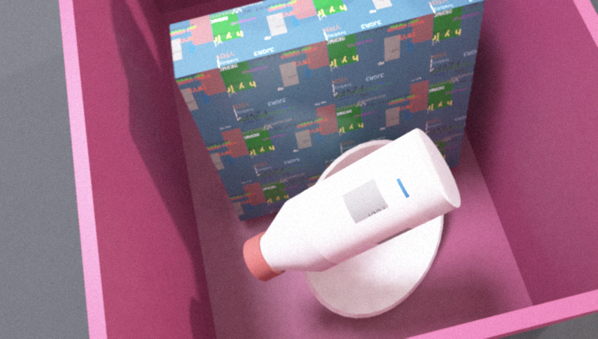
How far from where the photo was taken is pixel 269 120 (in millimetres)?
368

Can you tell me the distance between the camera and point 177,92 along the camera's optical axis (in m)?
0.522

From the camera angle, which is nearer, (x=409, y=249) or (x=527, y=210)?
(x=527, y=210)

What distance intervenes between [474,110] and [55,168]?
374 millimetres

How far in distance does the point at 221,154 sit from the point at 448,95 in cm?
16.4

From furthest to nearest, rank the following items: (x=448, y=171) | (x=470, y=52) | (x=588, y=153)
(x=470, y=52)
(x=448, y=171)
(x=588, y=153)

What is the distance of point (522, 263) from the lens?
1.396 ft

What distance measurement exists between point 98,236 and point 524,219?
296 millimetres

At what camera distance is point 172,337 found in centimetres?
32.2

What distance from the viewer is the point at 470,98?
0.449 m

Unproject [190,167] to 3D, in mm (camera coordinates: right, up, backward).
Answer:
(-97, 2, -494)

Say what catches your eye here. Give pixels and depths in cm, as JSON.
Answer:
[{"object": "bottle", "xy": [357, 209], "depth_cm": 30.8}, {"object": "box", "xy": [321, 85], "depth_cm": 35.2}]

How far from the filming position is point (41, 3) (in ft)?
1.895

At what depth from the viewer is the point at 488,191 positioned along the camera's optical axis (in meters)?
0.462

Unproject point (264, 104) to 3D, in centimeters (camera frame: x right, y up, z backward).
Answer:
(-2.2, 4.1, -35.5)

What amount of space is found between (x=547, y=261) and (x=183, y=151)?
1.012 feet

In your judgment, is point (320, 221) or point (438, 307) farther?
point (438, 307)

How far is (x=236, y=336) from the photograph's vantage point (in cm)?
43.8
